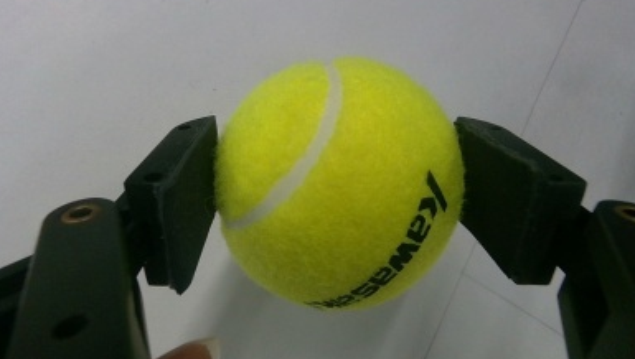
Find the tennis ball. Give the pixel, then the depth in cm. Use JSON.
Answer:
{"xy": [338, 180], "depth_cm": 7.8}

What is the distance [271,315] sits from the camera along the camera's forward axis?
138mm

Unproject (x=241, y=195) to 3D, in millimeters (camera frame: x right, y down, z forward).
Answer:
(-19, 4, 88)

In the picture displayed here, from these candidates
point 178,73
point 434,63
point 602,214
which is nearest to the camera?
point 602,214

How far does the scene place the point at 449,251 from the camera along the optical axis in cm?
15.7

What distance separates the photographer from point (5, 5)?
0.553 ft

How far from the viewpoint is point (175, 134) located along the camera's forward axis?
0.096 meters

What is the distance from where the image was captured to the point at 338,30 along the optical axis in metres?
0.190

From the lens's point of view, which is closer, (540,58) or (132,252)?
(132,252)

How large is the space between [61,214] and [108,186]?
0.271ft

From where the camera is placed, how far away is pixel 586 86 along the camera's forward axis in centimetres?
19.8

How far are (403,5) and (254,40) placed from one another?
0.288ft

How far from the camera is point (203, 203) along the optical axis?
95 mm

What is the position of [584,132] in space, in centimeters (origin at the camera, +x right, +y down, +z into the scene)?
(14.0, -2.5, 18.7)

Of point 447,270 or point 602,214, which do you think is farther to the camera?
point 447,270

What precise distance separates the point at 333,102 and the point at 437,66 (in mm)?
130

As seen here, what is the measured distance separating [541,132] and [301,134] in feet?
0.516

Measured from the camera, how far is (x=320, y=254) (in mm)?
82
